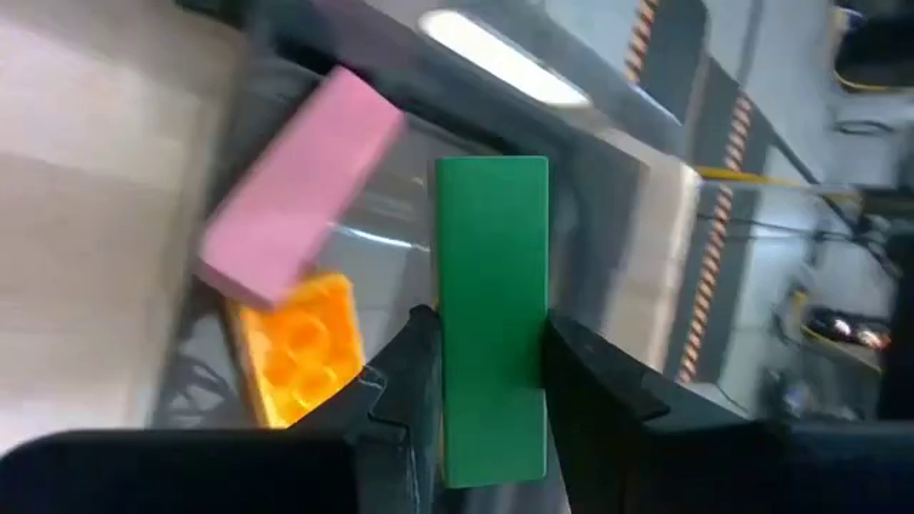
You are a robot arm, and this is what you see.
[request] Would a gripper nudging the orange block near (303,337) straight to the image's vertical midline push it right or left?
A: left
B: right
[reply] B: right
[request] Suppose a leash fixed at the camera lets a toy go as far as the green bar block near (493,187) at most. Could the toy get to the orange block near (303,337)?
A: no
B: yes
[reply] A: no
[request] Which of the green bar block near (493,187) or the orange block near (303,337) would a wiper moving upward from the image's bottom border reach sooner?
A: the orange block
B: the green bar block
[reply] A: the orange block
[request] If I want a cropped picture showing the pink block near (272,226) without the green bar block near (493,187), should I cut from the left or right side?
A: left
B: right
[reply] B: right
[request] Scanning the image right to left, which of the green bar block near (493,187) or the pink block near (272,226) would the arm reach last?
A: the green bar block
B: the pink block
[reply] B: the pink block
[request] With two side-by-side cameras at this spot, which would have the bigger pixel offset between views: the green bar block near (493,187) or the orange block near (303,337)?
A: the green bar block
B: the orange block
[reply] A: the green bar block
